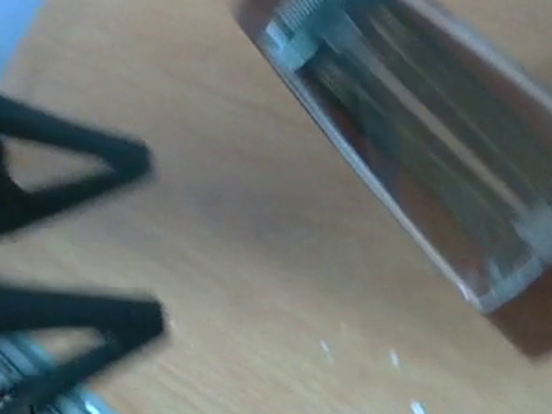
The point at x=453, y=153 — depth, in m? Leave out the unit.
0.220
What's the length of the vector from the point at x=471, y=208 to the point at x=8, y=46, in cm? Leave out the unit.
68.0
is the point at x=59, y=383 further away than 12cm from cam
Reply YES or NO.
YES
